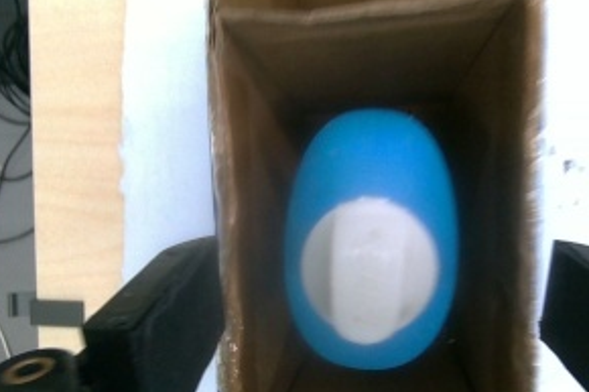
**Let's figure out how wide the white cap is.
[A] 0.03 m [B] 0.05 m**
A

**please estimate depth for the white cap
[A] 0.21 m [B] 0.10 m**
B

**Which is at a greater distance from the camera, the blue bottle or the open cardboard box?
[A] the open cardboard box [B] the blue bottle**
A

